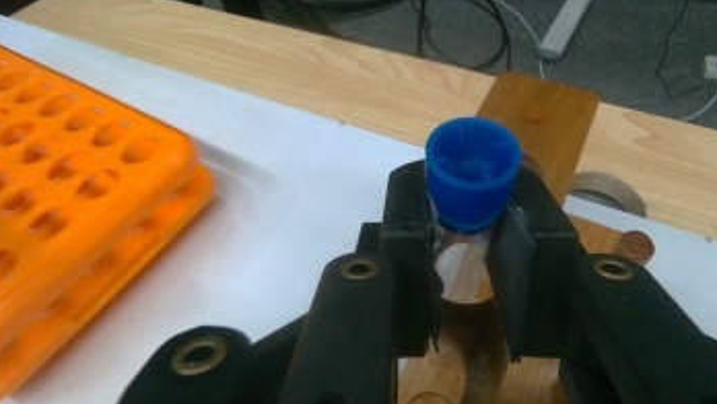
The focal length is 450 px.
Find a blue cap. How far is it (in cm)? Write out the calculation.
Pixel: (472, 170)
Edges: (473, 116), (473, 233)
Span in the image = 233 - 116 = 117 px
True span ≈ 2.1 cm
Depth = focal length * true span / span in the image = 450 * 2.1 / 117 = 8.1 cm
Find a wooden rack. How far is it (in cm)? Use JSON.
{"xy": [540, 110], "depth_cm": 14.5}
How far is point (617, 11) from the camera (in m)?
1.408
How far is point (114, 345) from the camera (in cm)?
19.4
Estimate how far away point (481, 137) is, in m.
0.077
